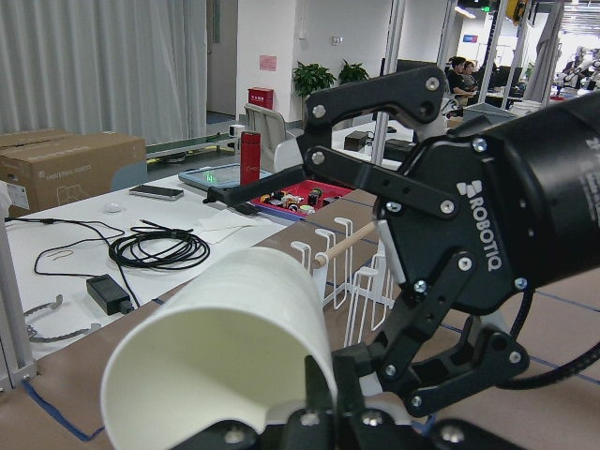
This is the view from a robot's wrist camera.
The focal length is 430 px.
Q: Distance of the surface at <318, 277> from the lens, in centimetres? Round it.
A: Approx. 56 centimetres
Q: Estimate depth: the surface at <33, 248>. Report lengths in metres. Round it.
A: Approx. 1.03 metres
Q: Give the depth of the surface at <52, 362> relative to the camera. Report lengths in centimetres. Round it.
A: Approx. 58 centimetres
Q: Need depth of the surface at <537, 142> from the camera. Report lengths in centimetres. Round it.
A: Approx. 17 centimetres
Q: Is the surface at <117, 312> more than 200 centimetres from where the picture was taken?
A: No
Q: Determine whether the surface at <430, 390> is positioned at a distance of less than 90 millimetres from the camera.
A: No
